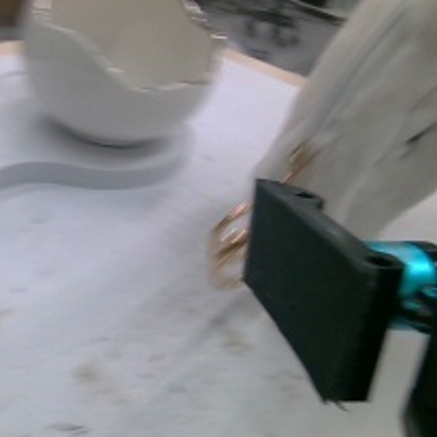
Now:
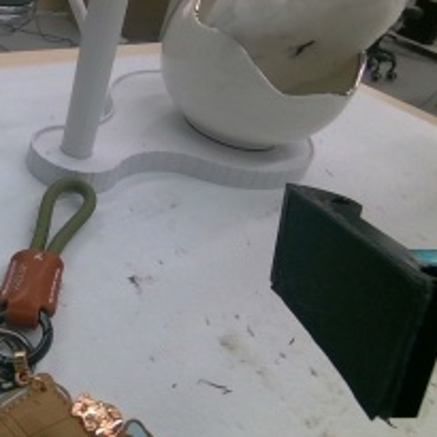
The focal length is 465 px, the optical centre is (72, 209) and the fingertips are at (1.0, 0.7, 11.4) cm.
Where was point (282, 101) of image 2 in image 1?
[138, 95]
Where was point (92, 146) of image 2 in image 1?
out of view
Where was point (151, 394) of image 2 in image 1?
out of view
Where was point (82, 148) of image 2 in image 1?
out of view
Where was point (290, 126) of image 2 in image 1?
[155, 119]
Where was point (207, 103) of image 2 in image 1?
[69, 103]
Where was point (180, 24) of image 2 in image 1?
[32, 22]
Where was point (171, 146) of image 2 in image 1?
[38, 154]
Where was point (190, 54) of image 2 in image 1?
[45, 53]
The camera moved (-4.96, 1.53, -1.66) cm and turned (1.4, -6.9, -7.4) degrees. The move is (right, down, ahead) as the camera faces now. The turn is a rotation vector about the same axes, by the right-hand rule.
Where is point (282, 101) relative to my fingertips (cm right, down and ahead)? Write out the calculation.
In image 1: (138, 95)
Lens distortion: small
Without the rotation = (138, 95) rotated by (-1.4, 6.9, 7.4) degrees = (210, 117)
Disparity in x = 210 - 282 = -72 px
Pixels from centre = 210 - 72 = 138 px
Depth = (focal length * move right - pixels from centre * move ahead) / disparity = (465 * (-4.96) - 138 * (-1.66)) / (-72) = (-2306.4 - (-229.08)) / (-72) = -2077.32 / (-72) = 28.9 cm
Right of the camera = (x - centre x) * depth / focal length = (282 - 72) * 28.9 / 465 = 13.1 cm
Down from the camera = (y - centre y) * depth / focal length = (101 - 209) * 28.9 / 465 = -6.7 cm
From the fingertips = (right, down, depth) - fingertips = (13.1, -6.7, 28.9) - (1.0, 0.7, 11.4) = (12.1, -7.4, 17.5) cm
Between the fingers? no
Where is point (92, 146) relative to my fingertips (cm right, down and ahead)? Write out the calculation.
In image 1: out of view, so can't triangulate
Depth by eye ~ 28.9 cm
Right of the camera = (x - centre x) * depth / focal length = (92 - 72) * 28.9 / 465 = 1.2 cm
Down from the camera = (y - centre y) * depth / focal length = (146 - 209) * 28.9 / 465 = -3.9 cm
From the fingertips = (right, down, depth) - fingertips = (1.2, -3.9, 28.9) - (1.0, 0.7, 11.4) = (0.2, -4.6, 17.5) cm
Between the fingers? no
